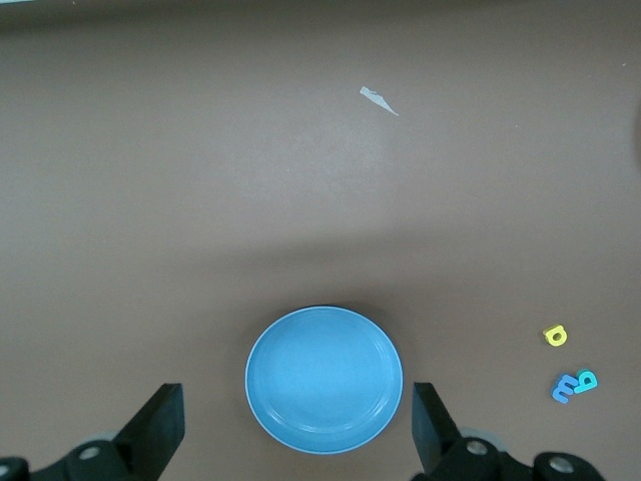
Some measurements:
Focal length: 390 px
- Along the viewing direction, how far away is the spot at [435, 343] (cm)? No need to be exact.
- 51 cm, roughly.
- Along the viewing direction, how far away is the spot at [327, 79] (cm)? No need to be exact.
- 47 cm, roughly.
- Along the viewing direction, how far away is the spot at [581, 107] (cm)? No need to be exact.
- 47 cm, roughly.
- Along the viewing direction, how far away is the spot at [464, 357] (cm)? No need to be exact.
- 51 cm, roughly.
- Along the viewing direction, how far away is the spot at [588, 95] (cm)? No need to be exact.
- 47 cm, roughly.
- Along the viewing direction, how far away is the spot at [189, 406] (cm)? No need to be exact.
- 52 cm, roughly.
